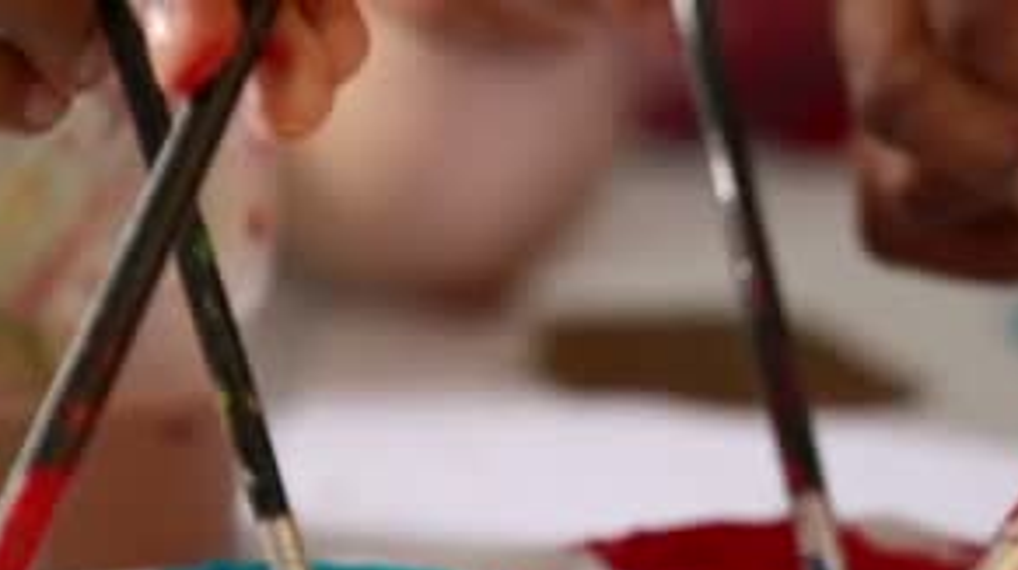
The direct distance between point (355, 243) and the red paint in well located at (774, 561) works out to 24.7 centimetres.
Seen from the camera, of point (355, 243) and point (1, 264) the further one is point (355, 243).
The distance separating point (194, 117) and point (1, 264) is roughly 11.7 centimetres.
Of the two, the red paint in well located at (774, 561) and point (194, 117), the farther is the red paint in well located at (774, 561).
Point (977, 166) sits 67.9 centimetres from the camera.
